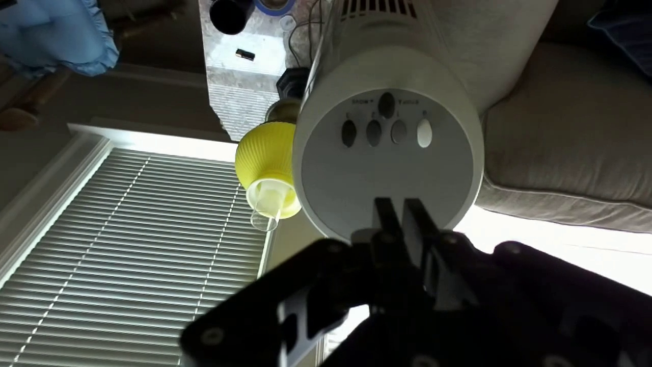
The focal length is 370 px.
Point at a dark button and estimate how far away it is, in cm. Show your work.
Position in the image: (349, 133)
Endpoints: (348, 120), (348, 147)
Span in the image = 147 - 120 = 27 px
Real span ≈ 1.9 cm
Distance = focal length * real span / span in the image = 370 * 1.9 / 27 = 26.0 cm
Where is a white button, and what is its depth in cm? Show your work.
Position in the image: (424, 133)
Endpoints: (424, 118), (424, 147)
Span in the image = 147 - 118 = 29 px
Real span ≈ 2.0 cm
Distance = focal length * real span / span in the image = 370 * 2.0 / 29 = 25.5 cm
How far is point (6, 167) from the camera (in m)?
1.100
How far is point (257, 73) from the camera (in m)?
1.029
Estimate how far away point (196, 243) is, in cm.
102.5
